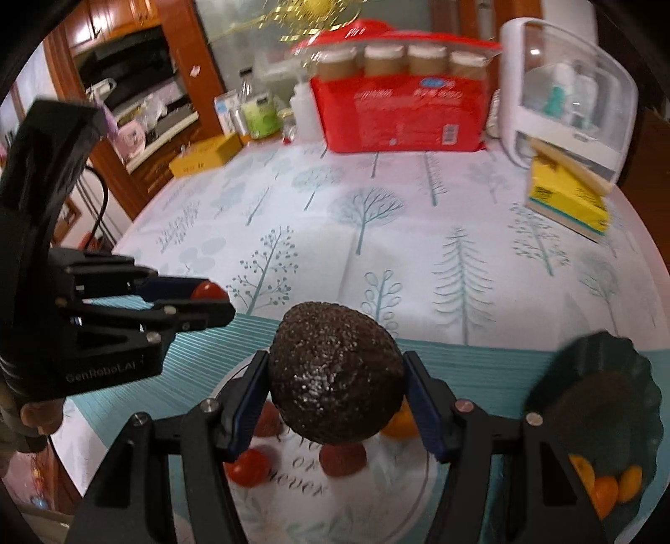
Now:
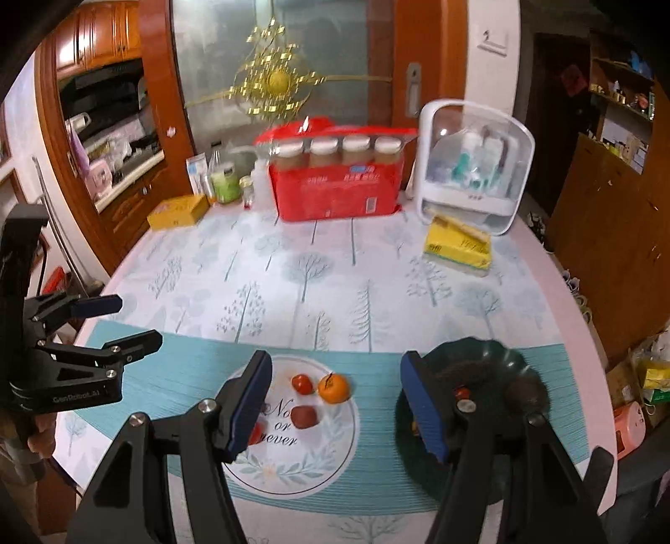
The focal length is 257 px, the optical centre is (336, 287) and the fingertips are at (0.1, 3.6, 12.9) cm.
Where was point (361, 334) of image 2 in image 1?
[450, 312]
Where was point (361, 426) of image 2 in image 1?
[437, 476]
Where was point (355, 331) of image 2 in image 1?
[441, 306]
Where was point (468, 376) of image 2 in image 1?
[604, 397]
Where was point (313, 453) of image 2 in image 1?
[350, 512]
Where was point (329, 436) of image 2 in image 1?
[383, 487]
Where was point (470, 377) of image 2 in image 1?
[600, 398]
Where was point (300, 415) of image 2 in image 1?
[335, 455]
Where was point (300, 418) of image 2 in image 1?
[334, 459]
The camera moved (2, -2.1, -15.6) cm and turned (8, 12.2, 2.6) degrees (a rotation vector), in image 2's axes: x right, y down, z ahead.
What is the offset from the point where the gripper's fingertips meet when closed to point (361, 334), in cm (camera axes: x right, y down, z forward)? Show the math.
In image 1: (450, 312)
Lens distortion: too large to triangulate
Depth by eye ≈ 37.8 cm
Right of the camera = (x - centre x) × depth / focal length = (361 - 336) × 37.8 / 257 = 3.7 cm
Down from the camera = (y - centre y) × depth / focal length = (334 - 287) × 37.8 / 257 = 6.9 cm
From the fingertips = (right, down, depth) - fingertips = (3.7, 6.9, 37.8) - (0.1, 3.6, 12.9) = (3.6, 3.3, 24.9) cm
Between the fingers? no
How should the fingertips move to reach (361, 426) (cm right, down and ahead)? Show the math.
In image 1: (437, 476)
Lens distortion: too large to triangulate
Depth by eye ≈ 28.6 cm
Right of the camera ≈ 3.1 cm
Down from the camera ≈ 17.3 cm
From the fingertips = (right, down, depth) - fingertips = (3.1, 17.3, 28.6) - (0.1, 3.6, 12.9) = (3.0, 13.7, 15.7) cm
Between the fingers? no
